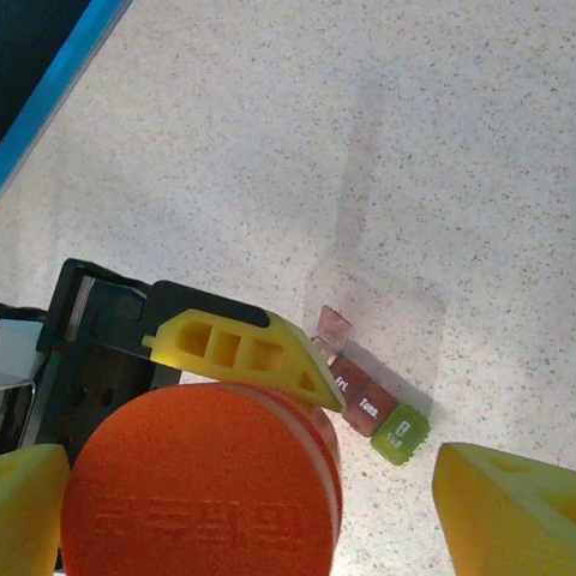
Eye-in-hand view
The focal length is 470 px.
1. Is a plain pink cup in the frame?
nope
